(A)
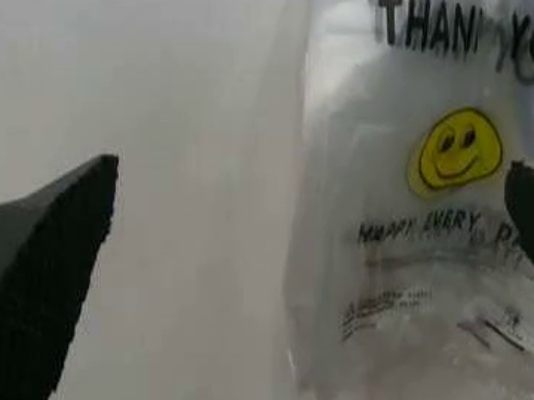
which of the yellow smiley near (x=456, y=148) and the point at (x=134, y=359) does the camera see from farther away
the point at (x=134, y=359)
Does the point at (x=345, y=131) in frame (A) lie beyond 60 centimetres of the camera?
no
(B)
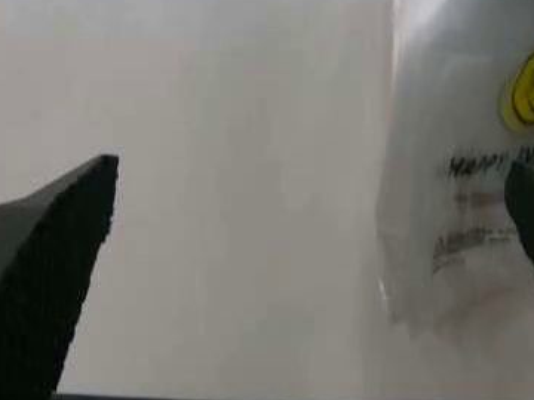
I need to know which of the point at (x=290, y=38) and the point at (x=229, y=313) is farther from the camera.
the point at (x=229, y=313)
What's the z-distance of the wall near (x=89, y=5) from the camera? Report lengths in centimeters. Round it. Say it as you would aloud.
forty-four centimetres
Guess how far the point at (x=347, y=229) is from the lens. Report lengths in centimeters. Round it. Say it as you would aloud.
fifty-one centimetres
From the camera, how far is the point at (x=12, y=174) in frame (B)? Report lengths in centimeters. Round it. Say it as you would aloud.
forty-nine centimetres
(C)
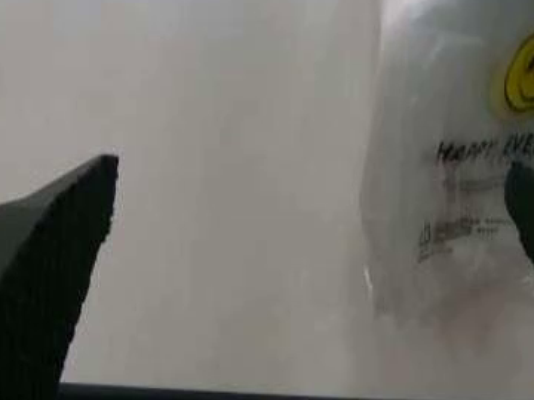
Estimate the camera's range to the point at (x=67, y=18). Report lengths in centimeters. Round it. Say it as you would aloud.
forty-four centimetres
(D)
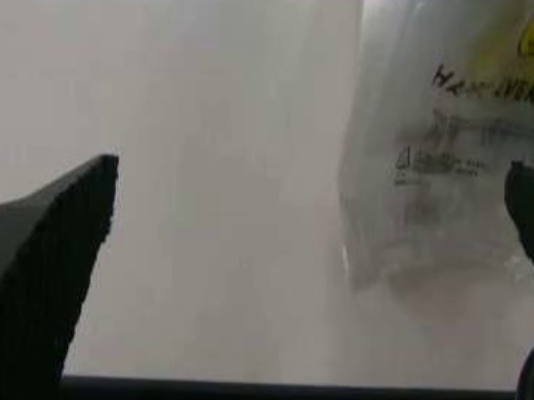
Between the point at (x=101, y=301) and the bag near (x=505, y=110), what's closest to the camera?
the bag near (x=505, y=110)
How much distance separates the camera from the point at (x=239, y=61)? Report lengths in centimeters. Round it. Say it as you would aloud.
forty-five centimetres
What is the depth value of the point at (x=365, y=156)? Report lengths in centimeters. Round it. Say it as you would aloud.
thirty-eight centimetres
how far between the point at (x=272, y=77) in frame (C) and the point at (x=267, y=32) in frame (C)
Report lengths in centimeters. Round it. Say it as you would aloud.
three centimetres
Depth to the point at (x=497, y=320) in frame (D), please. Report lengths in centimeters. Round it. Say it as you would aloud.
fifty-five centimetres
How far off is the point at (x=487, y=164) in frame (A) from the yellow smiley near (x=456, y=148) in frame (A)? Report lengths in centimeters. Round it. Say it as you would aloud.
four centimetres
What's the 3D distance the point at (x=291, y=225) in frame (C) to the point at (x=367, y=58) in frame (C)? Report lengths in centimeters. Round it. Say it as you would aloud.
fifteen centimetres
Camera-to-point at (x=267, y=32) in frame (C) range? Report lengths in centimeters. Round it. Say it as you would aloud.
forty-four centimetres
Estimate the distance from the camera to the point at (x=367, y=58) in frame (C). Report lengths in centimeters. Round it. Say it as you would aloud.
forty-five centimetres
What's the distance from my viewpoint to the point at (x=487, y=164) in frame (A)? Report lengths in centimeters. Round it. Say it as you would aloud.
forty-five centimetres
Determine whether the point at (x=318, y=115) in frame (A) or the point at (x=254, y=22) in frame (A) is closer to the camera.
the point at (x=318, y=115) in frame (A)
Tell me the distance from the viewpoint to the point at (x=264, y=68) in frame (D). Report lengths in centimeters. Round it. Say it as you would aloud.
forty-five centimetres
